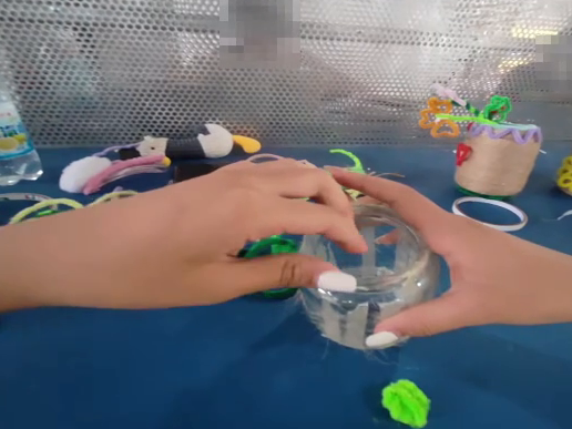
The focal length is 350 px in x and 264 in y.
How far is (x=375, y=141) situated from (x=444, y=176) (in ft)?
0.60

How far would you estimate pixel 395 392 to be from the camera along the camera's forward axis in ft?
0.70

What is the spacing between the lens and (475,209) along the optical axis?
431 millimetres

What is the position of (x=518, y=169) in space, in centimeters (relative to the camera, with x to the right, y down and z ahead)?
(29.6, -7.5, 41.3)

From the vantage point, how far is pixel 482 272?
0.16 meters

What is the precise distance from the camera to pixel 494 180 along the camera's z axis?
425 millimetres

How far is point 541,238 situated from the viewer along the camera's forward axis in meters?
0.38

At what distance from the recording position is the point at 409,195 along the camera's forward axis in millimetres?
178

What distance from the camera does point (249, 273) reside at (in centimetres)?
14.2

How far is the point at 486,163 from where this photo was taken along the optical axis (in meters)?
0.42

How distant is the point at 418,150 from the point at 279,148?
263 mm

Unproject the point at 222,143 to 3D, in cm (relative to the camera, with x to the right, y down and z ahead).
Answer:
(-10.3, -15.3, 57.1)

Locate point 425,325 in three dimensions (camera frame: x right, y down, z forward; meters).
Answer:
(0.068, 0.070, 0.175)

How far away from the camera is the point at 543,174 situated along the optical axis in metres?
0.54
